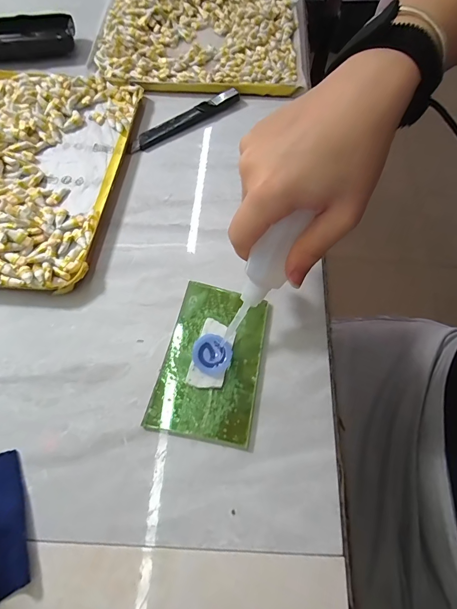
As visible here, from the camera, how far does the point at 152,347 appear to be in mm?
251

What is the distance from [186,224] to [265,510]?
214mm

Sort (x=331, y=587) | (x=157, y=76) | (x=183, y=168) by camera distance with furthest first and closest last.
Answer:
(x=157, y=76), (x=183, y=168), (x=331, y=587)

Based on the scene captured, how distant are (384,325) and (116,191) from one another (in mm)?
371

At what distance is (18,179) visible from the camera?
296 millimetres

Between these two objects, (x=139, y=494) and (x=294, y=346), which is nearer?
(x=139, y=494)

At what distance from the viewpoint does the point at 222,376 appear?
0.776 feet

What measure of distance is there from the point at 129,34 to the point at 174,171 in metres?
0.20

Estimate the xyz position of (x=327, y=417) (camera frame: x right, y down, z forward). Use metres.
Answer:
(0.067, 0.075, 0.234)

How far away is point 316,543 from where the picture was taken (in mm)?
209

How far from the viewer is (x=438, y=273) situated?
1.09 metres

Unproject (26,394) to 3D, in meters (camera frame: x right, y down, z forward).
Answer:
(-0.135, 0.058, 0.239)

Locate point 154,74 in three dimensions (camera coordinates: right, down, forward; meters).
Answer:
(-0.081, -0.254, 0.344)

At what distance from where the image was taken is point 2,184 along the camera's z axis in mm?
292

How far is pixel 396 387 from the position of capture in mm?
378

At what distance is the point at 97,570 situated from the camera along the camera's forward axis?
0.682 feet

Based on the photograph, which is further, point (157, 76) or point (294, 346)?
point (157, 76)

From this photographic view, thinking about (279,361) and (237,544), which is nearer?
(237,544)

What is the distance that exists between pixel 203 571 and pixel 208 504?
0.03 m

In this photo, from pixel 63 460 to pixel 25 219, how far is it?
0.18 metres

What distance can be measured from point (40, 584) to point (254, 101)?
420 mm

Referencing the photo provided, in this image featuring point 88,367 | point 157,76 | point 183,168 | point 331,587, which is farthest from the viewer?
point 157,76

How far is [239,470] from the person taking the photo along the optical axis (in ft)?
0.73
